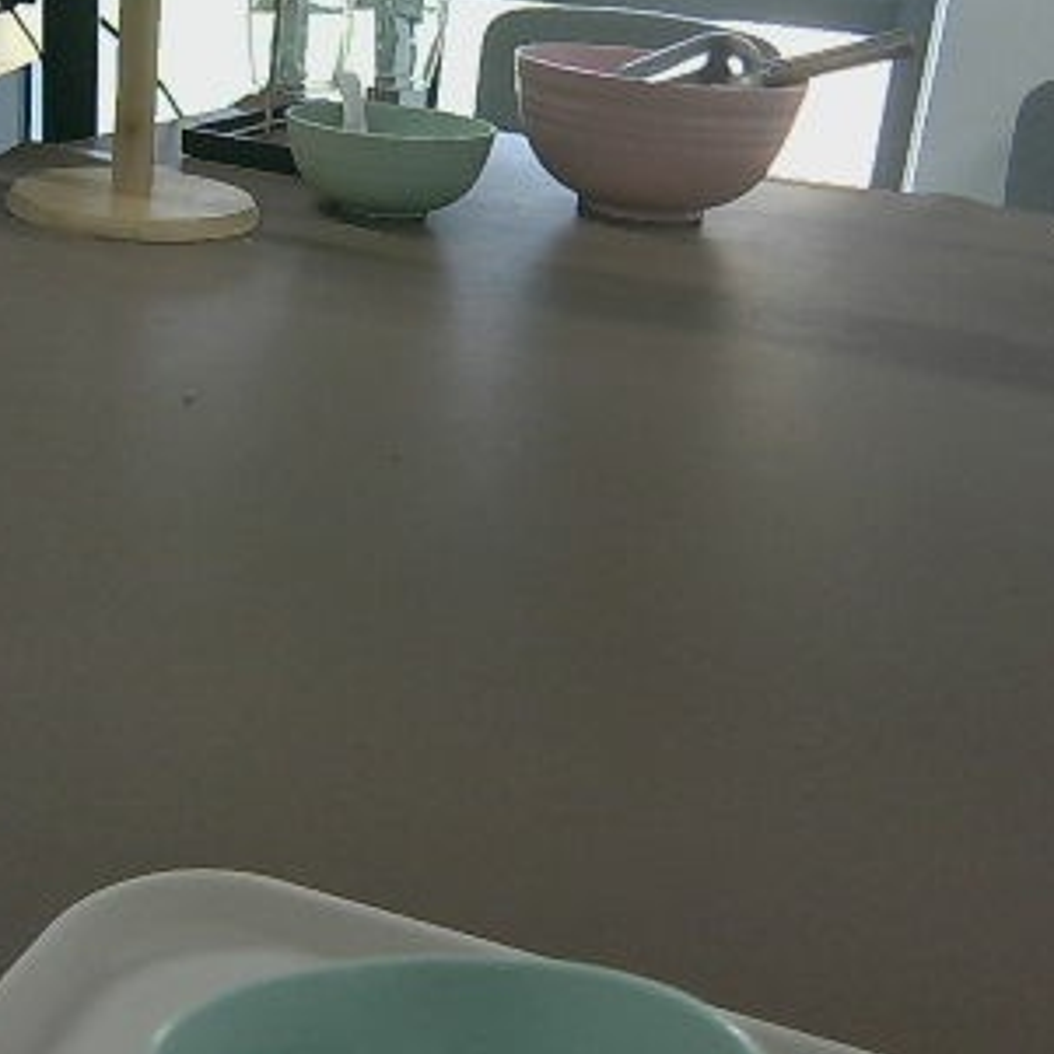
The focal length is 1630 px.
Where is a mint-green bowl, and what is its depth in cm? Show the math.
Location: (421, 159)
Edge pixels: (295, 161), (484, 161)
Apparent size = 484 - 295 = 189 px
Actual size ≈ 11.7 cm
Depth = focal length * actual size / apparent size = 1630 * 11.7 / 189 = 100.9 cm
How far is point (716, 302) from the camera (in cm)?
88.2
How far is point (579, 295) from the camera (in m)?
0.872
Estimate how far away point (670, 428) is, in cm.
67.5
